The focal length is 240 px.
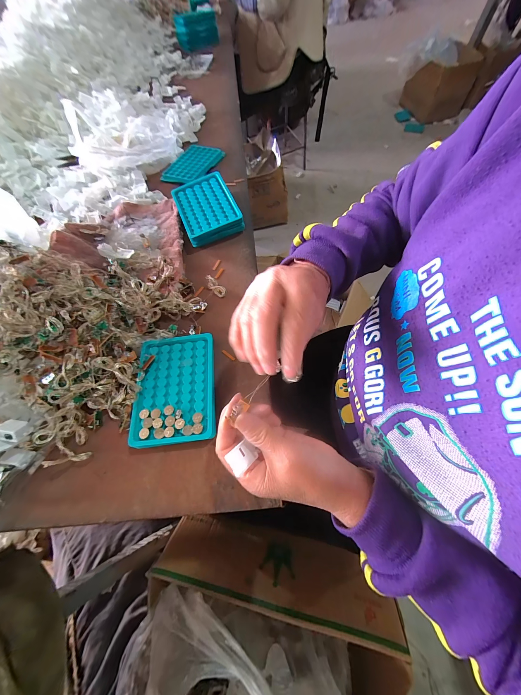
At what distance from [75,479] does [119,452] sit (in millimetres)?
53

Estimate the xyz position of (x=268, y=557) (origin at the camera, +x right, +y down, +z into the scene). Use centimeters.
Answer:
(1.5, 39.1, 44.0)

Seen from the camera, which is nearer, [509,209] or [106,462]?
[509,209]

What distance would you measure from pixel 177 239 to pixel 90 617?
31.94 inches

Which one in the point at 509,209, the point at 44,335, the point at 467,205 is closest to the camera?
the point at 509,209

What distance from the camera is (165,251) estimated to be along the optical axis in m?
0.401

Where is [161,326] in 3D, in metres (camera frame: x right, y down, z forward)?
(-0.148, -0.031, 0.351)

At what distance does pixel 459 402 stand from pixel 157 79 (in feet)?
3.687

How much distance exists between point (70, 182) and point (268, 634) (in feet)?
3.111

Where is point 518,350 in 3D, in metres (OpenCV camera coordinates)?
(0.148, 0.002, 0.135)

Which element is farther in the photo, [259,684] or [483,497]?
[259,684]

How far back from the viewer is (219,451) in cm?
20.2

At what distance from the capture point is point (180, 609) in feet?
1.095

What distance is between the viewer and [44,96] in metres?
0.590

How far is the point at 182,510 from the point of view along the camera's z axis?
0.807 feet

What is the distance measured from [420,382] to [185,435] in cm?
23.2

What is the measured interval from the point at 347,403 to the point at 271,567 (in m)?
0.355

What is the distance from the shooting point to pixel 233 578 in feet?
1.340

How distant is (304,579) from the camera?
0.413 meters

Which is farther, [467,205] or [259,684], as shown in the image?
[259,684]

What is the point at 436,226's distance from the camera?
20.4cm

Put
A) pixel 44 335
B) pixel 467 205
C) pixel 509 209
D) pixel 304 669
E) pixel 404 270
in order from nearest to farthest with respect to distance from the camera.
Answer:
pixel 509 209, pixel 467 205, pixel 404 270, pixel 44 335, pixel 304 669

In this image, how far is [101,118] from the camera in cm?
56.2
